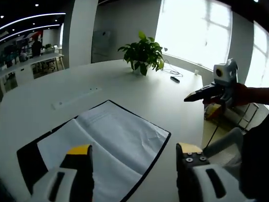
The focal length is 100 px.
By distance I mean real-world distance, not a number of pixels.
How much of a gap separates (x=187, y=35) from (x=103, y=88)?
88.75 inches

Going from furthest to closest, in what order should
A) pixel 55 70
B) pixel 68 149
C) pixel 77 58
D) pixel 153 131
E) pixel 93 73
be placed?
pixel 55 70 > pixel 77 58 > pixel 93 73 > pixel 153 131 > pixel 68 149

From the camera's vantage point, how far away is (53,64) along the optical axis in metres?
2.87

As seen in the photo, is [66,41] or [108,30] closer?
[66,41]

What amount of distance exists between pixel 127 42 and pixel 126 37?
16.7 cm

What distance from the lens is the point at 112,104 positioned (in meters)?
0.45

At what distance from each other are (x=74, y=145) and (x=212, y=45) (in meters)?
2.62

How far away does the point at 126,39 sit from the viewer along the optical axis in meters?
2.47

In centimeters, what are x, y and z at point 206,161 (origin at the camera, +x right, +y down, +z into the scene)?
(5.8, 4.9, 5.7)

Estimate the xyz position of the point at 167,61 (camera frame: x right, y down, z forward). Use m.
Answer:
(0.769, -0.906, 2.172)

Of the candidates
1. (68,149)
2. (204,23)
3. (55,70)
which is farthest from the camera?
(55,70)

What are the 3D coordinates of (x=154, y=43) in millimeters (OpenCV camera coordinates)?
(167, -472, 752)

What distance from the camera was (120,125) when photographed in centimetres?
34.5

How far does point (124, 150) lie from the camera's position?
0.865ft

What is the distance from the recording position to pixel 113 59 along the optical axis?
294.3cm

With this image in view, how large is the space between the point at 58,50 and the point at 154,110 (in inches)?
209.90

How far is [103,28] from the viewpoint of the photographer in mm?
2650

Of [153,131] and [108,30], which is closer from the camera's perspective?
[153,131]

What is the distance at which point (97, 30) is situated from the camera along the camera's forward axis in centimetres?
278.8

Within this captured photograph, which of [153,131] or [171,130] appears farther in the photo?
[171,130]

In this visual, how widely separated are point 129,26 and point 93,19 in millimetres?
1036

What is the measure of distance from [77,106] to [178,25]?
2.53 meters

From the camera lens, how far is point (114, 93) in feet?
1.78
